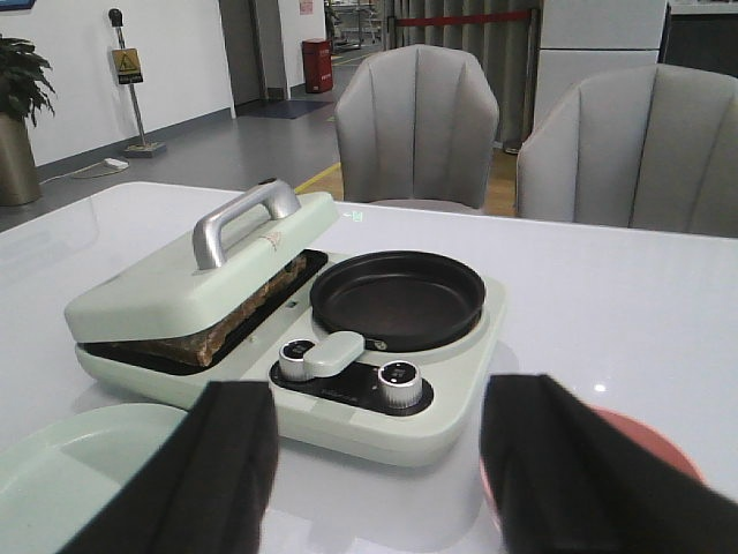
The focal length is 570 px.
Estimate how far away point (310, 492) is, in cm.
42.3
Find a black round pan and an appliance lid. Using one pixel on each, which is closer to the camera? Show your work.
Black round pan: pixel (411, 300), depth ≈ 55.6 cm
Appliance lid: pixel (163, 297), depth ≈ 43.6 cm
Compare the depths: 43.6 < 55.6
Closer: appliance lid
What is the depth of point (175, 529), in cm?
6.7
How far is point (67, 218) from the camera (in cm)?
97.2
